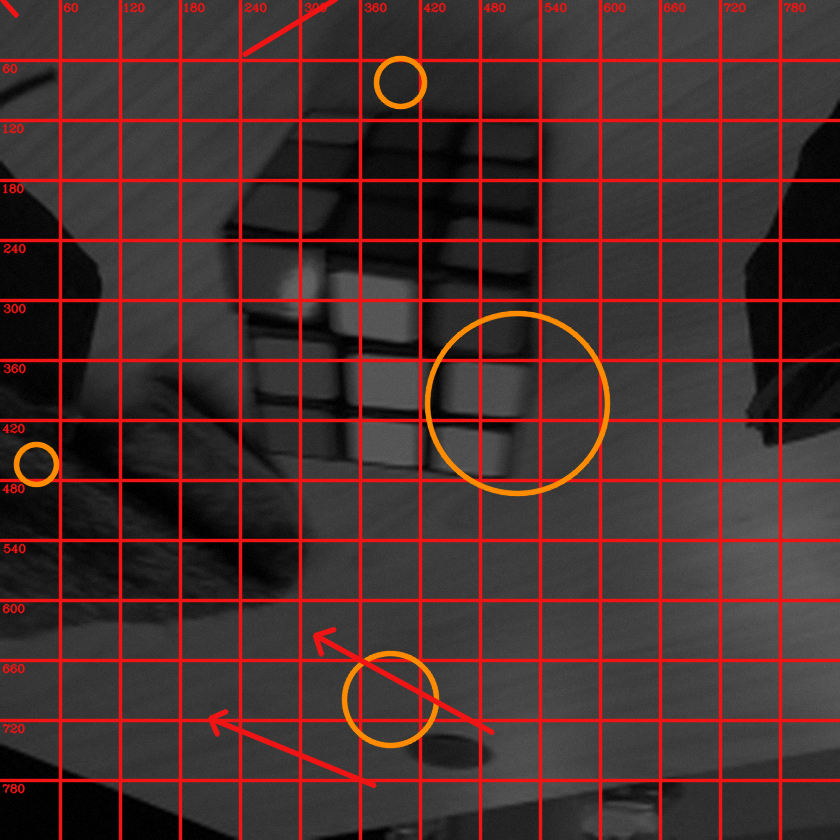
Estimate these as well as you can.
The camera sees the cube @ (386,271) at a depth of 5.1 inches.
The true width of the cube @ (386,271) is 2.1 inches.
